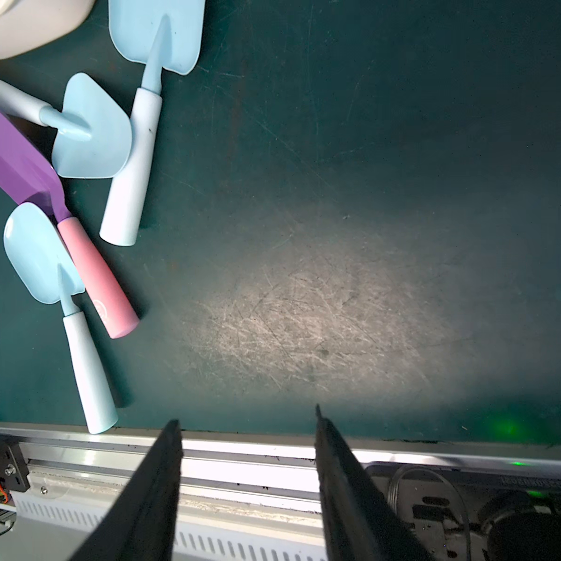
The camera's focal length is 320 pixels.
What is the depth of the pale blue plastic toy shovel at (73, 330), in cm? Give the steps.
Real span: about 20.0 cm
Endpoints: (16, 208), (116, 421)
Span in pixels = sqrt((116 - 16)^2 + (421 - 208)^2) = 235 px
Depth = focal length * real span / span in pixels = 320 * 20.0 / 235 = 27.2 cm
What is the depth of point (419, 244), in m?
0.19
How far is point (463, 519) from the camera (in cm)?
20.2
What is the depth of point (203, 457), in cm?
28.5
